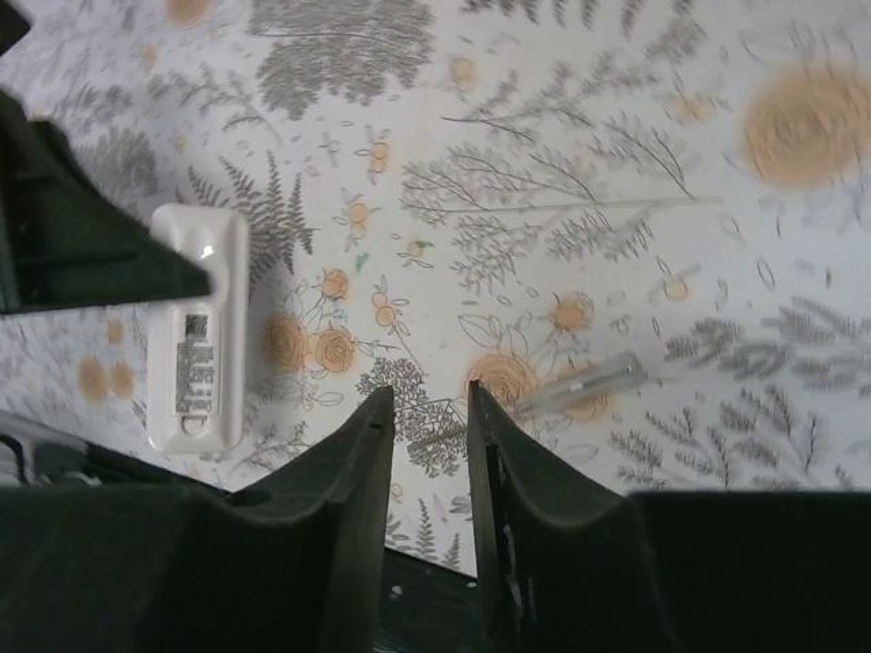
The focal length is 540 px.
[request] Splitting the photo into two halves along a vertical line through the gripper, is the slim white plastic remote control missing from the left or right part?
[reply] Right.
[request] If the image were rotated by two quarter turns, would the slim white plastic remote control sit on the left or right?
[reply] Right.
